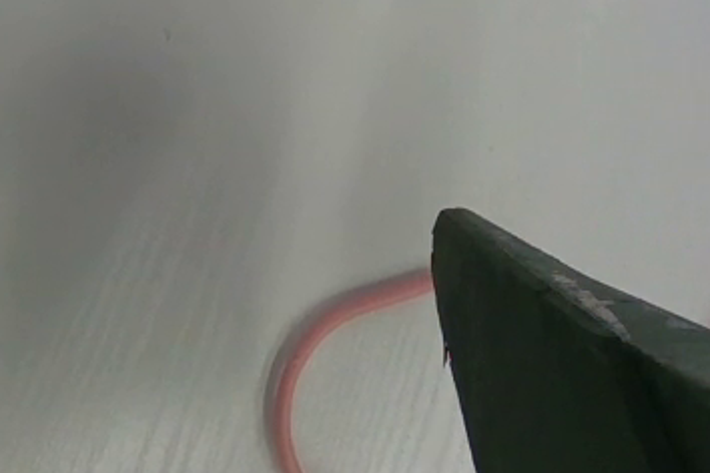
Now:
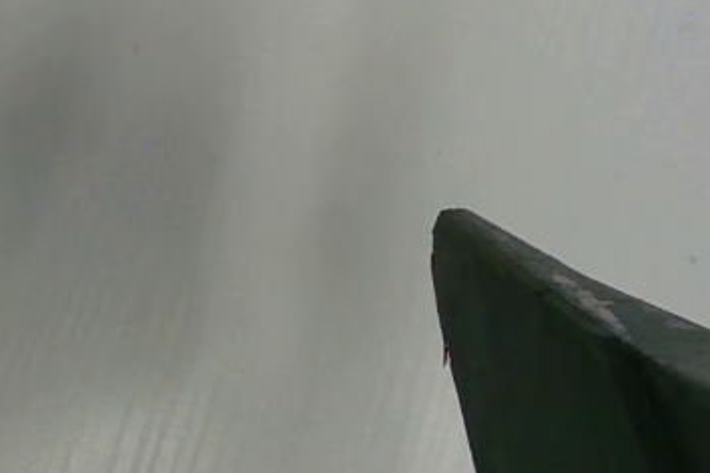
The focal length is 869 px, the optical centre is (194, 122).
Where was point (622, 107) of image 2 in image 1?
[691, 101]
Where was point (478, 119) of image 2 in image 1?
[534, 112]
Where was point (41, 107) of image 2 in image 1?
[64, 96]
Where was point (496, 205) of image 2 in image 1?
[552, 206]
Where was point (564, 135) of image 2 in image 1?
[627, 131]
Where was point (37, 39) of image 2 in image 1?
[60, 22]
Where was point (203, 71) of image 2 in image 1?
[239, 58]
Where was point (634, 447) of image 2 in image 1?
on the gripper
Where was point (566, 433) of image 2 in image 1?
on the gripper
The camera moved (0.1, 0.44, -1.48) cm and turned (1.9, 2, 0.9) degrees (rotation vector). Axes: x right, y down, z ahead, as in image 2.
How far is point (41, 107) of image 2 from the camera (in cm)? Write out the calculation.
Match in image 1: (64, 96)
Lens distortion: small
Without the rotation = (64, 96) rotated by (-1.9, -2, -0.9) degrees = (33, 127)
Disparity in y = 127 - 107 = 20 px
Pixels from centre = 127 - 122 = 5 px
Depth = (focal length × move down - pixels from centre × move ahead) / disparity = (869 × 0.44 - 5 × (-1.48)) / 20 = (382.36 - (-7.4)) / 20 = 389.76 / 20 = 19.5 cm
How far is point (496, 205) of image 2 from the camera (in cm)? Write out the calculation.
Match in image 1: (552, 206)
Lens distortion: small
Without the rotation = (552, 206) rotated by (-1.9, -2, -0.9) degrees = (520, 228)
Disparity in x = 520 - 496 = 24 px
Pixels from centre = 520 - 194 = 326 px
Depth = (focal length × move right - pixels from centre × move ahead) / disparity = (869 × 0.1 - 326 × (-1.48)) / 24 = (86.9 - (-482.48)) / 24 = 569.38 / 24 = 23.7 cm
